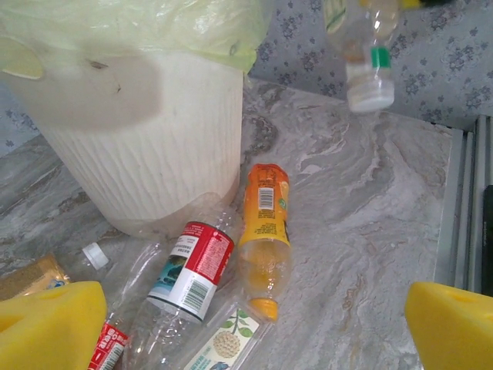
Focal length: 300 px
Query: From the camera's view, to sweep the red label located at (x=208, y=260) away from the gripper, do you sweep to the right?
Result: No
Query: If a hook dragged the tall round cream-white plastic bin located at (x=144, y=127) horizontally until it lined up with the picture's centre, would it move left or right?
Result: Right
